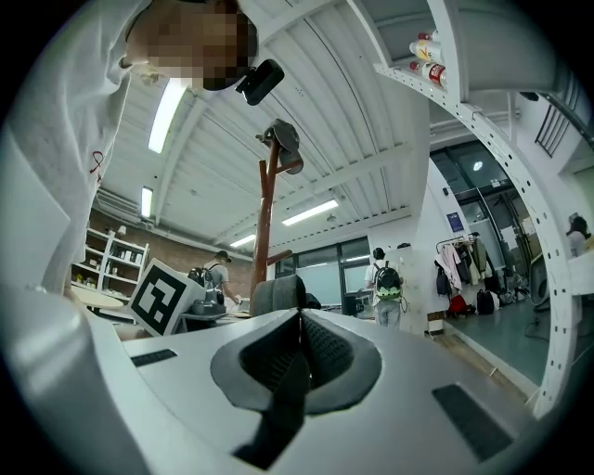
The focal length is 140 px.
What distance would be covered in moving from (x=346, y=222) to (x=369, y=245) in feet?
2.896

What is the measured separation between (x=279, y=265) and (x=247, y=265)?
1215mm

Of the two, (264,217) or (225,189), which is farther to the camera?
(225,189)

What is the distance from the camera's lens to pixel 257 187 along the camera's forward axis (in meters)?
2.479

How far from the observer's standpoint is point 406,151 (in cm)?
151.0

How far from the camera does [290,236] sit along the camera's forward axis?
15.041ft

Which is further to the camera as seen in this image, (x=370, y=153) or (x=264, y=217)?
(x=370, y=153)

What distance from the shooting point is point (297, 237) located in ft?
15.228

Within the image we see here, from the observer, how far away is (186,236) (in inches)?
143.23

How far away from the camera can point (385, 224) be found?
3.282 m

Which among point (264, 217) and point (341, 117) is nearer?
point (264, 217)

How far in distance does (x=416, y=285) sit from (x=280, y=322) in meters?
3.310

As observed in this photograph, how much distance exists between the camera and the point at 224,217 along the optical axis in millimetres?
3324

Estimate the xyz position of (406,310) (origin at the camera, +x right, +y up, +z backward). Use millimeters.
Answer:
(2106, -1398, -2169)

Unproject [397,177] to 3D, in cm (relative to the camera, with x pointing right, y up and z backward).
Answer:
(182.1, 113.7, -216.3)

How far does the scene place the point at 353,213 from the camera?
10.975ft

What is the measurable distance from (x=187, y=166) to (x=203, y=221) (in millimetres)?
1889
